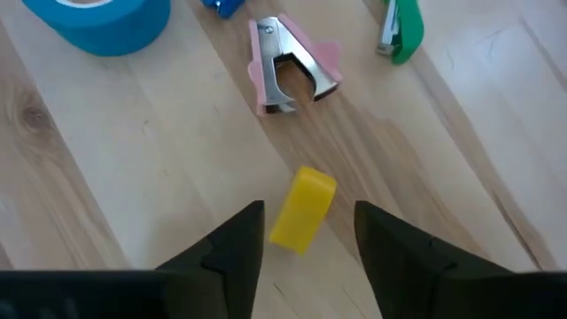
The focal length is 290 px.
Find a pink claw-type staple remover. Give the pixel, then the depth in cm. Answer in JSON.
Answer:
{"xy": [269, 53], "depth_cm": 14.1}

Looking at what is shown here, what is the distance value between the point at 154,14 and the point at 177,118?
0.168 ft

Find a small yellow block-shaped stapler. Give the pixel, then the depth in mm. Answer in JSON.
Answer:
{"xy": [302, 208], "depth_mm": 125}

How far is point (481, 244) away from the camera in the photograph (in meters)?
0.155

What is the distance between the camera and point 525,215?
16.0 centimetres

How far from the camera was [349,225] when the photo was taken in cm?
14.8

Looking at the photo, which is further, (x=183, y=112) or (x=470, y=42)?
(x=470, y=42)

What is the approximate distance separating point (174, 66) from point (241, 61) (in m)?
0.035

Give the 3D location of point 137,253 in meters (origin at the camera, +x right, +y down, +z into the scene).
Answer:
(-0.070, 0.043, 0.135)

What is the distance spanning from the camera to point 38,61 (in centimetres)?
14.2

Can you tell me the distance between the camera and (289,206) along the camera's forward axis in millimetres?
126

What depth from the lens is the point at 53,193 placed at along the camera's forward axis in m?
0.134

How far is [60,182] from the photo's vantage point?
0.444 ft

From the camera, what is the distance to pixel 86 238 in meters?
0.133

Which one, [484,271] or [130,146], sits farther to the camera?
[130,146]

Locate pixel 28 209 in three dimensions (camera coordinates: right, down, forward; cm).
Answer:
(-11.9, 2.2, 13.2)

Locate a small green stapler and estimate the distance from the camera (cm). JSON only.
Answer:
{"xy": [400, 28], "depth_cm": 14.8}

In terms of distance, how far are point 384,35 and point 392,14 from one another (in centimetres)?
1.2

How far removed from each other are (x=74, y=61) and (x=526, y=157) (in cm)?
25.3

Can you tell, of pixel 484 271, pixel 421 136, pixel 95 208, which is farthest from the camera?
pixel 421 136
